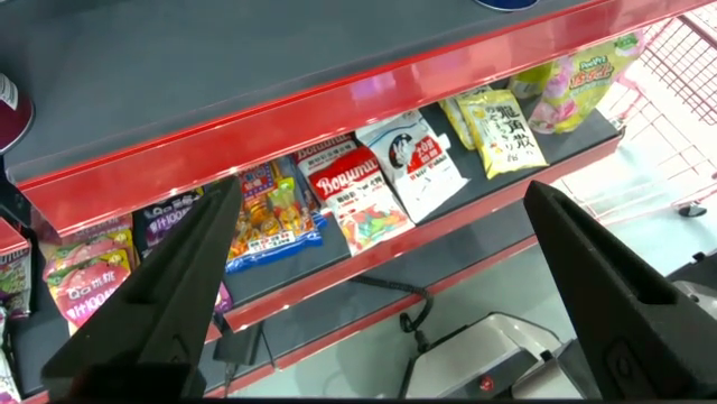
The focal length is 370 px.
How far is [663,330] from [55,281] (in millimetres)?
718

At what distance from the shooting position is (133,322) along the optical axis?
2.86 inches

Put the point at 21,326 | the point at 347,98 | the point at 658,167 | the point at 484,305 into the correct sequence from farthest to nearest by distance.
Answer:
1. the point at 658,167
2. the point at 484,305
3. the point at 21,326
4. the point at 347,98

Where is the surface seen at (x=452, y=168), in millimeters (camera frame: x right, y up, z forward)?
(174, 75, 680)

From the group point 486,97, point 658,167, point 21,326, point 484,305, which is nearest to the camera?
point 21,326

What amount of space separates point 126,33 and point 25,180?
131mm

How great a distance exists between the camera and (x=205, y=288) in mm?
97

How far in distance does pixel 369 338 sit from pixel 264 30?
897 mm

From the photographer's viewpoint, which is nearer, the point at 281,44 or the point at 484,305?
the point at 281,44

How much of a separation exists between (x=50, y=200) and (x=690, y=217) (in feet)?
5.452

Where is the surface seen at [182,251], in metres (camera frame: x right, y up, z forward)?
(-0.044, -0.011, 0.092)

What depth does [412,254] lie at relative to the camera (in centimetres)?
105.0

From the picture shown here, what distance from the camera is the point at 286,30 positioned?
27.6 centimetres

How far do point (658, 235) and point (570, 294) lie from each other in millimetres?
1448

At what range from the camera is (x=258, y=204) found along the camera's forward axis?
619mm

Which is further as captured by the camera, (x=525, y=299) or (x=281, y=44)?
(x=525, y=299)

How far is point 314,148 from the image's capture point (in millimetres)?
689

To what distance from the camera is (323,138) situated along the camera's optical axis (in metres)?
0.273

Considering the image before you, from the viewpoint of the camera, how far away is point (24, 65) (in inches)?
10.04

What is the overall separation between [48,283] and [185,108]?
1.689 ft

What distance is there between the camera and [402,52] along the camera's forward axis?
269mm

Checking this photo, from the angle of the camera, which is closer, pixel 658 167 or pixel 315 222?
pixel 315 222

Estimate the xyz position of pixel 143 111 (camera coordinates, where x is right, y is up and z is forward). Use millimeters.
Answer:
(-139, 63, 236)
